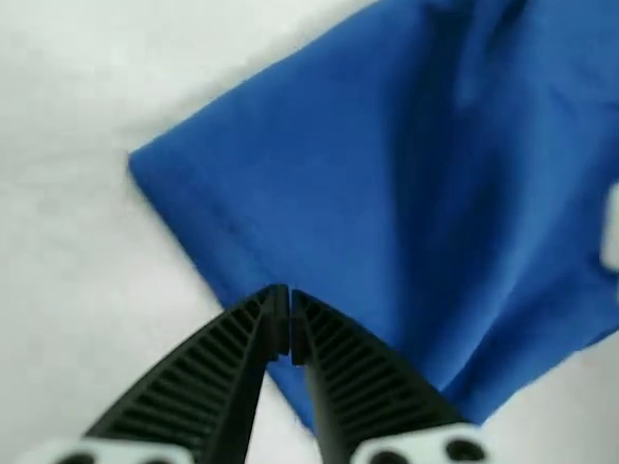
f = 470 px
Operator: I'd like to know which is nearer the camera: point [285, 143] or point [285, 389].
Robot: Point [285, 143]
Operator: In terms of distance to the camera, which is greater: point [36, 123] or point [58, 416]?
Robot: Point [58, 416]
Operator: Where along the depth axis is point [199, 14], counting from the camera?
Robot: 0.147 m
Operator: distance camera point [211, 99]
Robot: 0.155 m
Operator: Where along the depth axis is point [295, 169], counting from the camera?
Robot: 0.165 m
